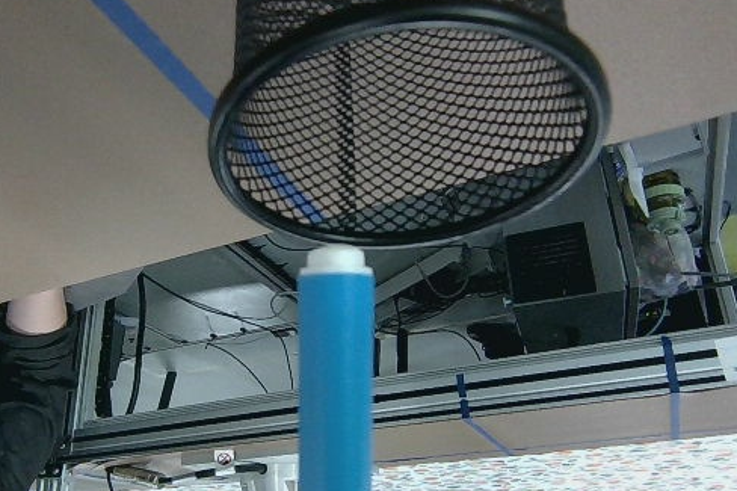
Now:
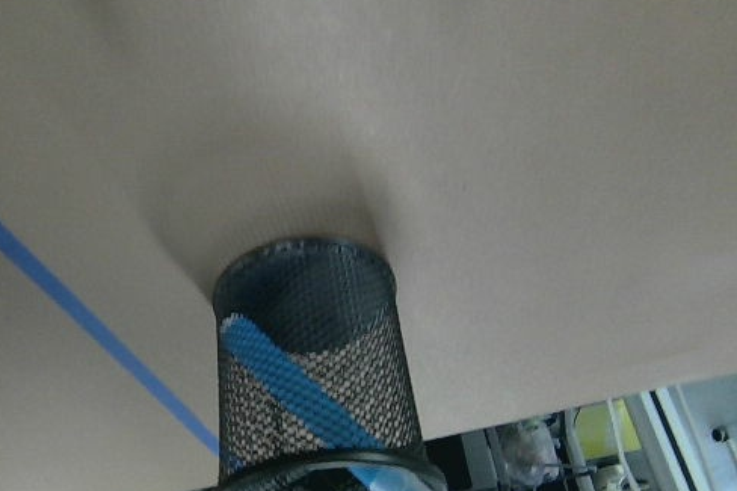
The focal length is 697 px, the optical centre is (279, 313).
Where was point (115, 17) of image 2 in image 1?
out of view
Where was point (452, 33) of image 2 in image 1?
out of view
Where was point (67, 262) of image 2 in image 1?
out of view
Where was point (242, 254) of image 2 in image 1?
out of view
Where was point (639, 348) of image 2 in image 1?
out of view
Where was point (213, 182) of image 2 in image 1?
out of view
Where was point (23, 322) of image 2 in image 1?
out of view
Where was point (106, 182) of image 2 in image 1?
out of view
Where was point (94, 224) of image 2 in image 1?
out of view
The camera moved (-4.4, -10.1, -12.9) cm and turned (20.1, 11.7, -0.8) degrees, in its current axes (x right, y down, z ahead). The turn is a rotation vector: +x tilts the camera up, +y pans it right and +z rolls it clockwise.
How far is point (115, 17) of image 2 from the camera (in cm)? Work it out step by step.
In image 1: out of view, so can't triangulate
Depth ≈ 20.9 cm
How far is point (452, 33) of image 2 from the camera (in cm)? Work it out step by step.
In image 1: out of view, so can't triangulate
Depth ≈ 22.2 cm
